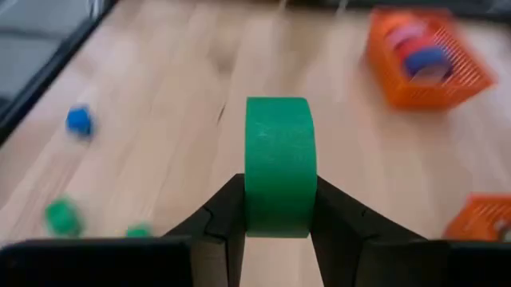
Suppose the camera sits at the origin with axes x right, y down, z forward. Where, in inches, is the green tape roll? 0.4, 0.5, 3.4
